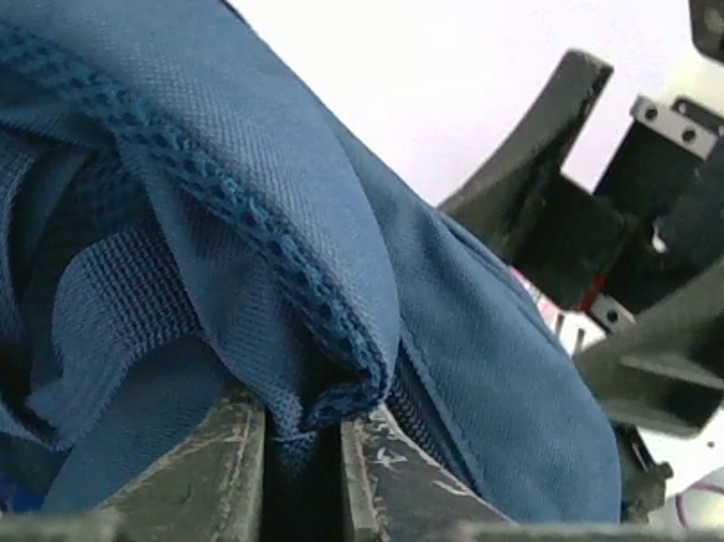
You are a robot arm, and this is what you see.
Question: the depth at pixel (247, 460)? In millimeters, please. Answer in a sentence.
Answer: Looking through the camera, pixel (247, 460) is about 96mm away.

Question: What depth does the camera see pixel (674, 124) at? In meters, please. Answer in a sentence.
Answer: The distance from the camera to pixel (674, 124) is 0.319m.

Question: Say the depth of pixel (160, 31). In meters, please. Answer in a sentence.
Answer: In camera coordinates, pixel (160, 31) has a depth of 0.122m.

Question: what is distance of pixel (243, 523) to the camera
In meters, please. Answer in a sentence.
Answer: Pixel (243, 523) appears at a camera distance of 0.078m.

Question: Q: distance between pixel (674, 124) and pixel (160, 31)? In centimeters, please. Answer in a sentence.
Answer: Measured in 3D, the distance from pixel (674, 124) to pixel (160, 31) is 25.3cm.

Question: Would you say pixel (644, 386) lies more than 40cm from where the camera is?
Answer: No

